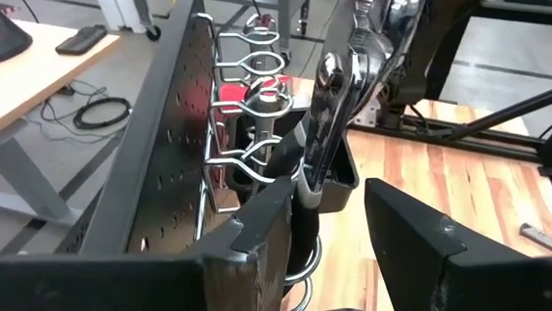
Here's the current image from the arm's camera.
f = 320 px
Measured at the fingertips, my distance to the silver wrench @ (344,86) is 0.041 meters.
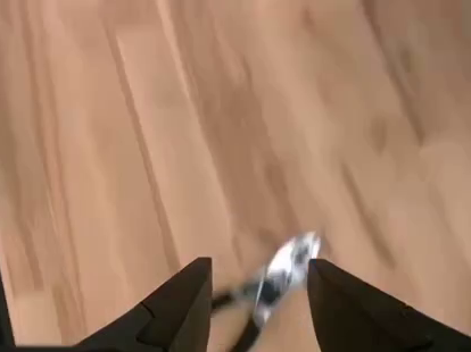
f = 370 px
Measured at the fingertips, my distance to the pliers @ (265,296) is 0.186 meters.
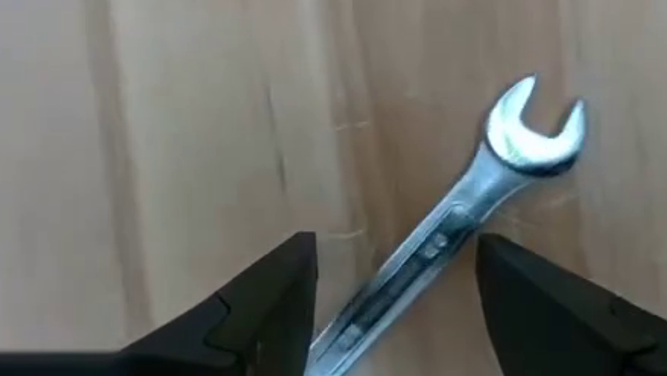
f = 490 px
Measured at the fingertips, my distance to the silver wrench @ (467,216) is 0.016 meters.
